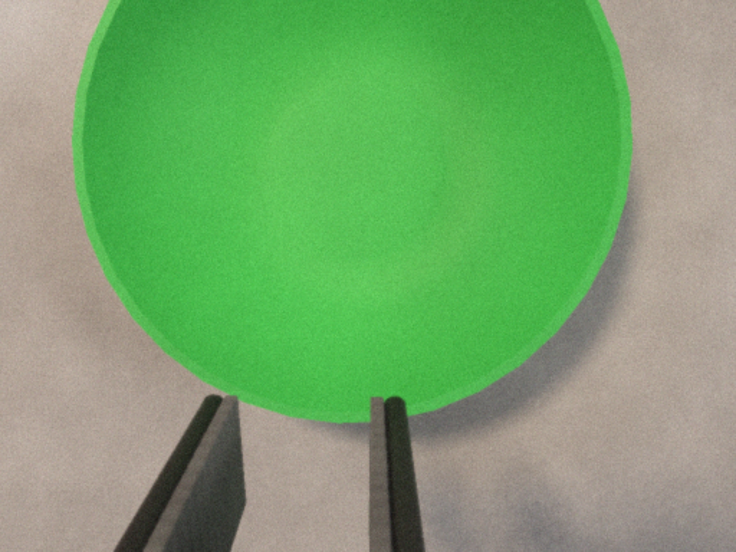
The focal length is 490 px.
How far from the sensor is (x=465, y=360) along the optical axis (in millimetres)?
142

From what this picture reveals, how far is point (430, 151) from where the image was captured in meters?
0.168

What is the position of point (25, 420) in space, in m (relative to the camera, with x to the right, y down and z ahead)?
(-0.129, 0.054, 0.183)

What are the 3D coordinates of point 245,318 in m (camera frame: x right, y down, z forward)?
(-0.040, 0.014, 0.157)

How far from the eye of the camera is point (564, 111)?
0.145 m

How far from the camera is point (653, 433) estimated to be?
0.564 feet

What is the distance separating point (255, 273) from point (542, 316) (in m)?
0.094

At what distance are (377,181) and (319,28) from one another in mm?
55

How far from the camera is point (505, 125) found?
160mm

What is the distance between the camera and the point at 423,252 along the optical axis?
16.9 cm

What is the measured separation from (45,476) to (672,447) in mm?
230

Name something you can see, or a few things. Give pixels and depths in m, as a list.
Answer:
- bowl [351, 187]: 0.170 m

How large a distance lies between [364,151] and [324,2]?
4.9cm

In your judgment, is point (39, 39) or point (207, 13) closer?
point (207, 13)

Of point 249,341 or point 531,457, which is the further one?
point 531,457

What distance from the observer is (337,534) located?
0.179m

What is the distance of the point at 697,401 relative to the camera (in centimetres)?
17.1
